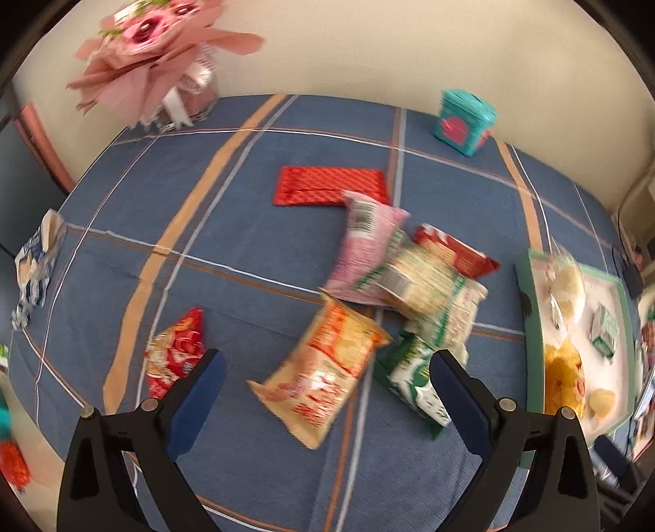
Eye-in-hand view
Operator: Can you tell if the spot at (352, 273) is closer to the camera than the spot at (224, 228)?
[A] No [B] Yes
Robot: [B] Yes
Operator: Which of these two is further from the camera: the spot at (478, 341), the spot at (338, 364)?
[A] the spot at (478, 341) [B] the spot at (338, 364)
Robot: [A] the spot at (478, 341)
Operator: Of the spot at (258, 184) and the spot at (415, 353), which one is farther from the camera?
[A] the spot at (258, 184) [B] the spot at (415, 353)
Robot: [A] the spot at (258, 184)
